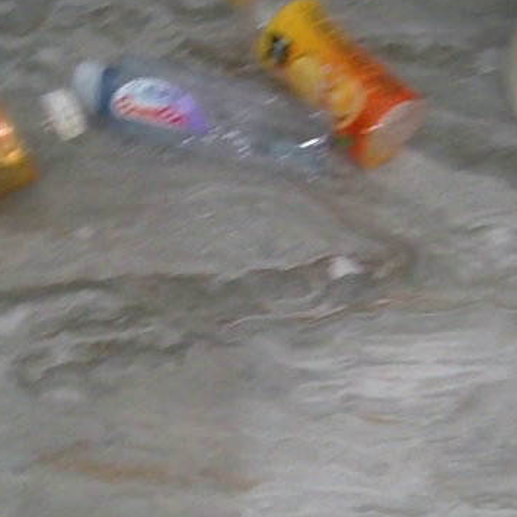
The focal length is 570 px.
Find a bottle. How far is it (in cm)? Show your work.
Location: (375, 111)
Edges: (293, 92), (347, 38)
Apparent span = √((347 − 293)² + (92 − 38)²) = 76 px
Real span ≈ 5.5 cm
Depth = focal length × real span / apparent span = 570 × 5.5 / 76 = 41.2 cm
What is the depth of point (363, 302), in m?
0.399
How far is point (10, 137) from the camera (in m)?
0.343
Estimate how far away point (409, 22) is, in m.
0.535
